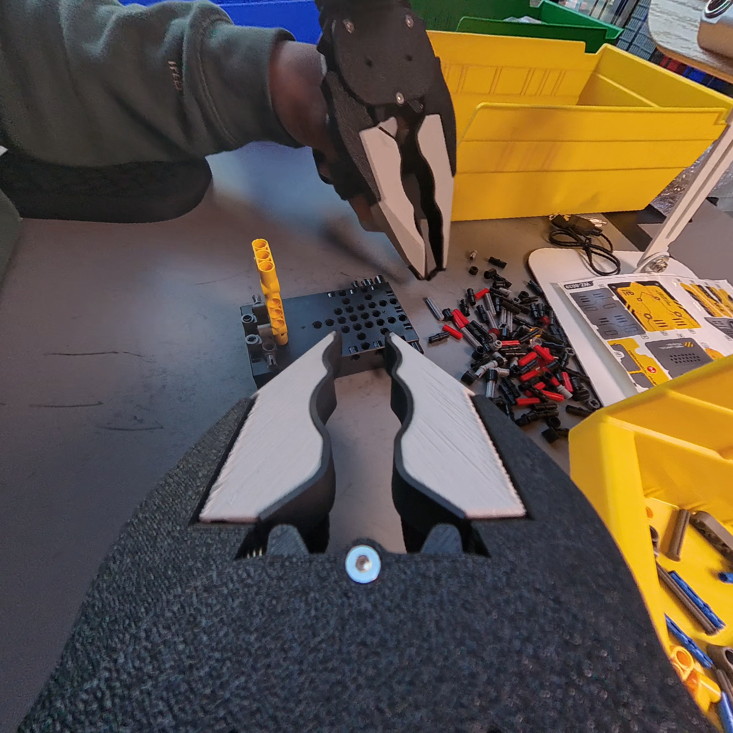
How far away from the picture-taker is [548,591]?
0.052m

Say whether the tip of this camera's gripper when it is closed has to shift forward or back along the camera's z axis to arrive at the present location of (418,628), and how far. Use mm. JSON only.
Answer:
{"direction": "back", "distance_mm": 108}

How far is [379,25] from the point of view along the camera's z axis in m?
0.182

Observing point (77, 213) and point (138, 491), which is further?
point (77, 213)

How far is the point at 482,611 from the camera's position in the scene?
0.152 feet

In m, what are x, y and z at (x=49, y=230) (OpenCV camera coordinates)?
(-0.266, -0.114, 0.258)

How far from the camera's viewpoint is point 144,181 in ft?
0.906

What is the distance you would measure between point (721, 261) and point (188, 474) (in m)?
0.508

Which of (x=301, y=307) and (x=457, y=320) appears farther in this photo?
(x=457, y=320)

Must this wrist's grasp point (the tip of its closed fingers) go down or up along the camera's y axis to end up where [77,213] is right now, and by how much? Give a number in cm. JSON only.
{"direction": "up", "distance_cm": 11.7}

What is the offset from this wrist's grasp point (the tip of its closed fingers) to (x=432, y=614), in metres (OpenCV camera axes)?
(0.010, 0.052, -0.107)

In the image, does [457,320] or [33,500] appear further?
[457,320]

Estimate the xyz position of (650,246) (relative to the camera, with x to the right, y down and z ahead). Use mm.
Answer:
(239, -101, 259)

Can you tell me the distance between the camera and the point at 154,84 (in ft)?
0.769

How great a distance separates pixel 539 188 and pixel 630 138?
0.252 feet

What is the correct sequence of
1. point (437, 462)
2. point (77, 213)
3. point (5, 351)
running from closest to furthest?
point (437, 462)
point (5, 351)
point (77, 213)

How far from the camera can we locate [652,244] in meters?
0.257

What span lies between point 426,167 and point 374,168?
1.70 inches

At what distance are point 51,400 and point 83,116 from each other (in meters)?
0.232

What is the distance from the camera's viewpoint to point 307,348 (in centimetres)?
18.6

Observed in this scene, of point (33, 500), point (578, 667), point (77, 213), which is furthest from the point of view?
point (77, 213)

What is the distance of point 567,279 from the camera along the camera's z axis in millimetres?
280

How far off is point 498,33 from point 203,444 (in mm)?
627

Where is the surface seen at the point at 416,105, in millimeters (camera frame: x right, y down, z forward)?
(33, -174, 205)

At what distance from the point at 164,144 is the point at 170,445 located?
10.58 inches

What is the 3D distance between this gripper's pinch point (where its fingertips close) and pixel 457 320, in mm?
113

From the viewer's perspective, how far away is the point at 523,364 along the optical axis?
218 millimetres
